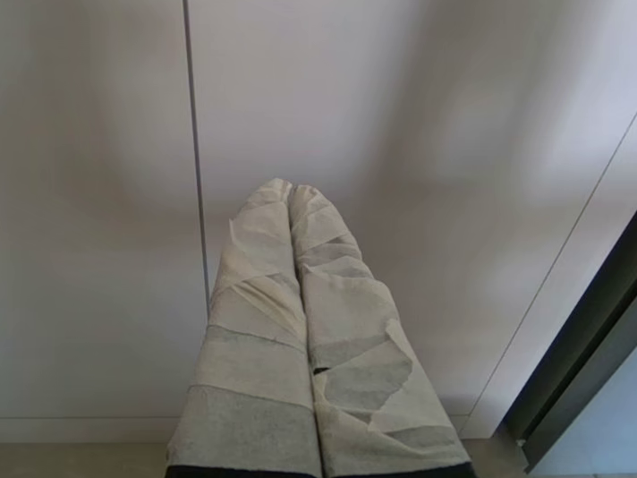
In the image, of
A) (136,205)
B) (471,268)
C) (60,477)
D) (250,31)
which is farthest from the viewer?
(60,477)

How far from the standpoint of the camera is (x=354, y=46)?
55.0cm

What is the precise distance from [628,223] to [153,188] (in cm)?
58.0

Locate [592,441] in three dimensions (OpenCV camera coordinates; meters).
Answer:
(0.441, 0.333, 1.035)

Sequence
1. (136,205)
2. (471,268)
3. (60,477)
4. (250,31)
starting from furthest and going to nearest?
(60,477) > (471,268) > (136,205) > (250,31)

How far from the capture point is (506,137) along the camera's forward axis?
653 millimetres

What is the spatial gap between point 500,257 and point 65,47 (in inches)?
22.85

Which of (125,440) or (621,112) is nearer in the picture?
(621,112)

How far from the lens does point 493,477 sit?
1.14m

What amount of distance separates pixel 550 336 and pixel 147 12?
0.75 meters

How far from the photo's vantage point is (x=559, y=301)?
88.2 cm

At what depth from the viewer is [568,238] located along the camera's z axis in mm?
785

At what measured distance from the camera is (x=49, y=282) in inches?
28.25

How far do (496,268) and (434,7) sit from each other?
390 millimetres

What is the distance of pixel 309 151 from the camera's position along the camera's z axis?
631mm

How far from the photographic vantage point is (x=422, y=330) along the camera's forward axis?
0.90 m

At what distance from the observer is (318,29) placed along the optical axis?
53.1 centimetres

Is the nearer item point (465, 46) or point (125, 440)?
point (465, 46)

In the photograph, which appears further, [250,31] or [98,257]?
[98,257]

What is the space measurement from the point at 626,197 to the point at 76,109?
634mm

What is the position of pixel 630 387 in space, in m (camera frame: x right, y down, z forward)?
(0.436, 0.211, 0.905)

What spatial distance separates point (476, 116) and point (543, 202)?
0.548 feet

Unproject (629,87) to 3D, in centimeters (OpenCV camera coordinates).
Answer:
(30.3, -15.1, 63.0)
